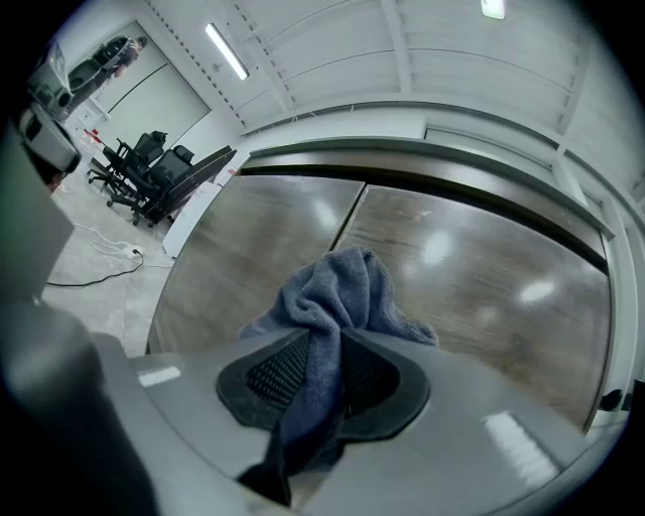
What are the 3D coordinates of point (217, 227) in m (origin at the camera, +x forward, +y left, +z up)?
(0.261, 0.221, 0.055)

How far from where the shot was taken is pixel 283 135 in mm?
1801

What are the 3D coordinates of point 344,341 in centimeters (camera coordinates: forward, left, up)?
(9.4, -1.1, -5.9)

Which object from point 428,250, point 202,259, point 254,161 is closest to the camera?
point 428,250

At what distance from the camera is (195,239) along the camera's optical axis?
0.930 feet

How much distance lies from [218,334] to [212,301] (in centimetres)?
5.1

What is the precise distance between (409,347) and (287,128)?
280.7 centimetres

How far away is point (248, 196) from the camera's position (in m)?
0.262

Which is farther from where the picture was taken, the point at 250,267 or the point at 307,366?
the point at 250,267

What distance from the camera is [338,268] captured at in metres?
0.112

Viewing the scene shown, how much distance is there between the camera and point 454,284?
0.097 m

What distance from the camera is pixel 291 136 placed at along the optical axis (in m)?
1.670

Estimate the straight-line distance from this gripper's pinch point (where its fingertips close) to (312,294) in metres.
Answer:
0.024

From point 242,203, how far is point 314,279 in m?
0.244

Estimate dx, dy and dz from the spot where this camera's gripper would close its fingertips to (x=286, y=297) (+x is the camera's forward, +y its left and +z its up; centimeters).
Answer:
(0.4, 2.4, 2.0)

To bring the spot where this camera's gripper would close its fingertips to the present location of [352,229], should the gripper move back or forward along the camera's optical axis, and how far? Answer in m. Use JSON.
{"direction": "forward", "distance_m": 0.045}

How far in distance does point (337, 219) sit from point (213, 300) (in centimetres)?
20.9

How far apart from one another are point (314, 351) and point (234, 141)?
4268 mm

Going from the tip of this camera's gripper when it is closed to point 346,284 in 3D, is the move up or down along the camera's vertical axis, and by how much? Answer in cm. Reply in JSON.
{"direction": "up", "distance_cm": 3.1}

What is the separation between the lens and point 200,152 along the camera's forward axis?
2231mm

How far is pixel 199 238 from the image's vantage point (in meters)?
0.276

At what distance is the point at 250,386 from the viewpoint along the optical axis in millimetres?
49

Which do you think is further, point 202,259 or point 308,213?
point 202,259

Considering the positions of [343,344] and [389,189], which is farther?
[389,189]

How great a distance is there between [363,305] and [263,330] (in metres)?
0.083

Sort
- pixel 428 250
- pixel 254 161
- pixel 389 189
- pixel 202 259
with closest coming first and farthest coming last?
pixel 428 250 → pixel 389 189 → pixel 202 259 → pixel 254 161

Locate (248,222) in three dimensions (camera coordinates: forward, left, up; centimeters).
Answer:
(22.6, 12.8, 5.2)
